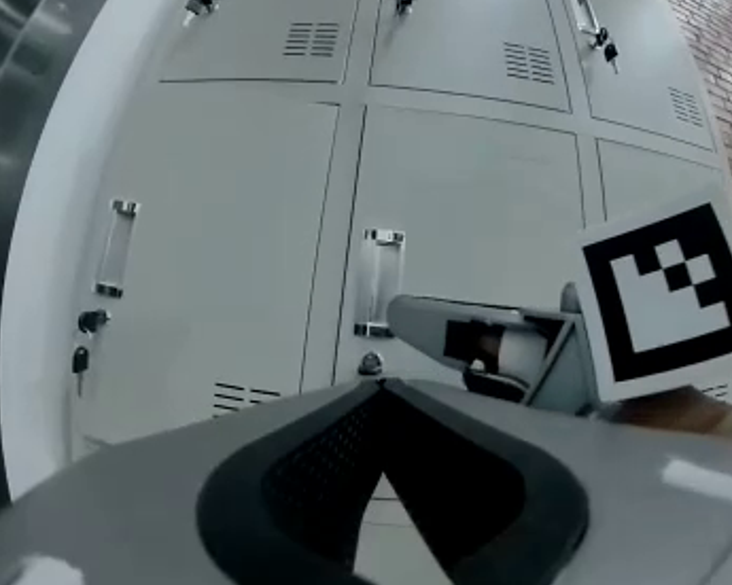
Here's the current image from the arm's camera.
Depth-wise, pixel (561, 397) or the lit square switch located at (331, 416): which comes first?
There isn't a lit square switch in this view.

Depth to the handle located at (378, 285), please.
31.6 centimeters

how far between pixel (571, 208) and pixel (102, 28)
61.6 centimeters

